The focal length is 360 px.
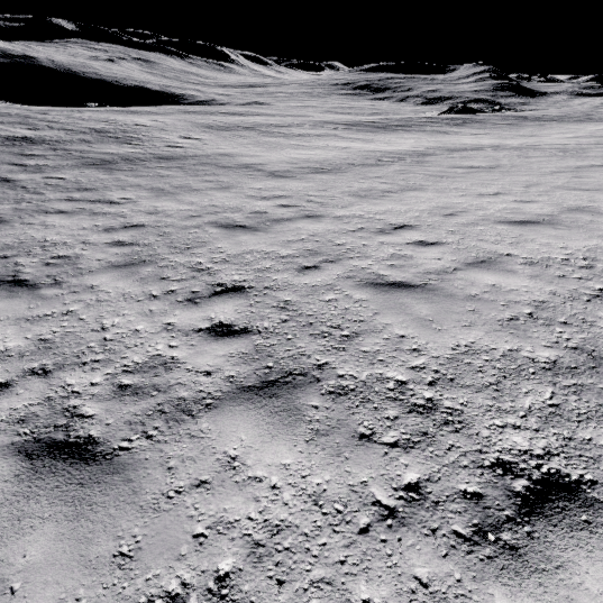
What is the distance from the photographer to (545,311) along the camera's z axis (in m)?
4.29

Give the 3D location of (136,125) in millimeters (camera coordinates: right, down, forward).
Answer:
(-10890, -11641, 23830)

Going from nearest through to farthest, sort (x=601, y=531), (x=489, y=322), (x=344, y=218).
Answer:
(x=601, y=531) < (x=489, y=322) < (x=344, y=218)

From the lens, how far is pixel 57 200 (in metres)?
9.69

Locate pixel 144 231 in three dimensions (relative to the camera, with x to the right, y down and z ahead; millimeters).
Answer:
(-3341, -1482, 7653)

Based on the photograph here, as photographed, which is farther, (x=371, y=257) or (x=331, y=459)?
(x=371, y=257)

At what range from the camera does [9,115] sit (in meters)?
23.7

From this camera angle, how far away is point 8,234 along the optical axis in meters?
7.49

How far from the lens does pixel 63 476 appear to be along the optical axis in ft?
8.60

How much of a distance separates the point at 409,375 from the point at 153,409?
2381 millimetres

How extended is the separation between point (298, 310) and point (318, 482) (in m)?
2.39

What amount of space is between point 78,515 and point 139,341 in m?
2.06

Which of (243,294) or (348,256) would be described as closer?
(243,294)

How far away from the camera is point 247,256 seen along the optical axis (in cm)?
634

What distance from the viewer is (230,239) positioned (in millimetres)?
7231

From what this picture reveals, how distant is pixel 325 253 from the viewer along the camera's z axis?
6.32 m

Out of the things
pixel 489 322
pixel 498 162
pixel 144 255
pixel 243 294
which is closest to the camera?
pixel 489 322

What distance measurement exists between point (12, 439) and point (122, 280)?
3.15 metres

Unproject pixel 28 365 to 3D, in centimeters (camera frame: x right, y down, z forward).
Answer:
(-290, 68, 382)

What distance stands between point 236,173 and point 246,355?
10884mm

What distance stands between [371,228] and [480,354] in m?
4.34

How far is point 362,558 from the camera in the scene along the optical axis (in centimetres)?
209
